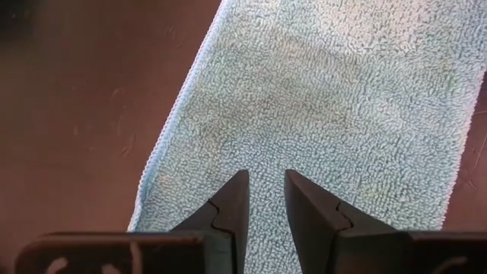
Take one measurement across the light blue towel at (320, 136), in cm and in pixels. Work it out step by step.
Real span ≈ 17.0 cm
Edges: (160, 136), (465, 136)
Span in the image = 465 − 160 = 305 px
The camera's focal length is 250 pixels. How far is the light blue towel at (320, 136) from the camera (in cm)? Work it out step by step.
Depth = focal length × real span ÷ span in the image = 250 × 17.0 ÷ 305 = 13.9 cm
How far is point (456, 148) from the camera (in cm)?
13.6
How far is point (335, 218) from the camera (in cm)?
6.4
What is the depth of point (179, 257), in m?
0.036
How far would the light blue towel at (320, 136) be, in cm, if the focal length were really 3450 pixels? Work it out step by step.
Depth = focal length × real span ÷ span in the image = 3450 × 17.0 ÷ 305 = 192.3 cm
